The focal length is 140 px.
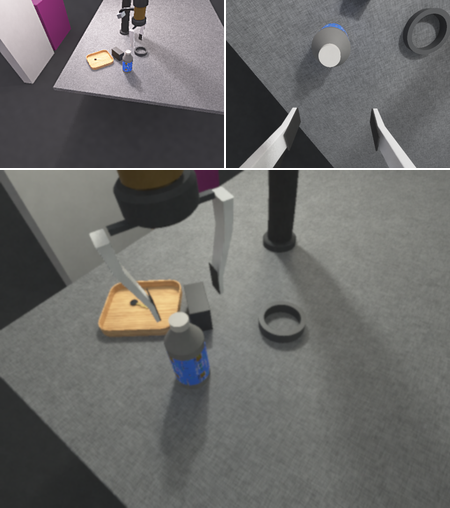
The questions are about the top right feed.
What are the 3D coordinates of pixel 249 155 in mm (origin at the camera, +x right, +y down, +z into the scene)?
(-1016, 824, 1648)

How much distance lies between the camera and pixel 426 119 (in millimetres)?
441

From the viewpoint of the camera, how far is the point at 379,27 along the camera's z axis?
315 mm

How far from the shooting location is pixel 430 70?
0.36 m

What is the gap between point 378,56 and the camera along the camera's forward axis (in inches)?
13.61

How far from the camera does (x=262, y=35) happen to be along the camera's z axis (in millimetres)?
327

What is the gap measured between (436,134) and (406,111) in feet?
0.56

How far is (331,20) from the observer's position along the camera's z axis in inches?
12.21

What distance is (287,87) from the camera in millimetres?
389

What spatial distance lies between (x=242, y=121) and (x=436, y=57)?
1.66 m

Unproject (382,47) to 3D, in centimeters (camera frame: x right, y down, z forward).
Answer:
(10.9, -8.9, 33.6)

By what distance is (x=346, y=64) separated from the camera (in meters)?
0.36

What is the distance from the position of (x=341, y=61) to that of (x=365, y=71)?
0.499 feet

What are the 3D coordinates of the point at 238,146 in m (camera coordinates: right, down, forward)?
(-1.090, 0.682, 1.575)

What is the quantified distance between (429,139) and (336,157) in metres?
0.35

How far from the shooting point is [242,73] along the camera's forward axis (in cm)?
117.4
